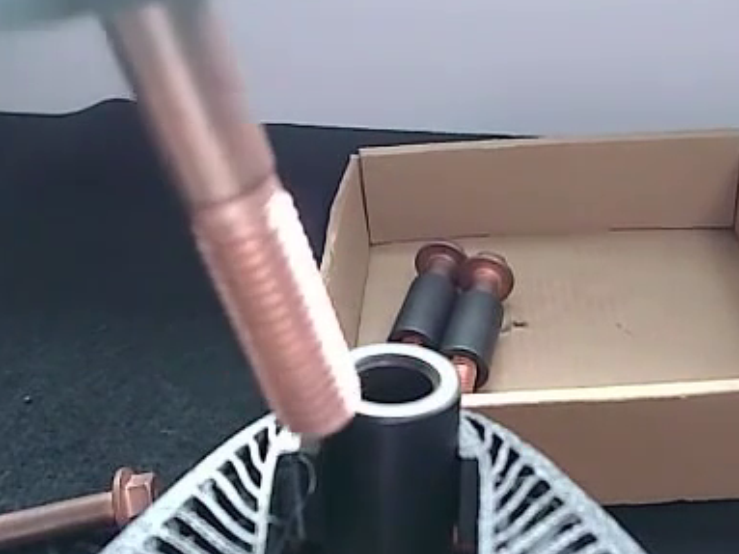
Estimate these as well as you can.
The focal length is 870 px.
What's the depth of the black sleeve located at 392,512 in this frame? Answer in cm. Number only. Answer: 11.8
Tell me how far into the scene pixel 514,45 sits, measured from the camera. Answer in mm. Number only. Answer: 422
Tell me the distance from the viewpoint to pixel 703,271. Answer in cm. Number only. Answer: 32.4
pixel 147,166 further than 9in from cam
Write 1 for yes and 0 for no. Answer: 1
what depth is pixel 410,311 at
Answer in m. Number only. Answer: 0.292
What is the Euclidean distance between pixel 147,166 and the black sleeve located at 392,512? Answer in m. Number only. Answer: 0.370
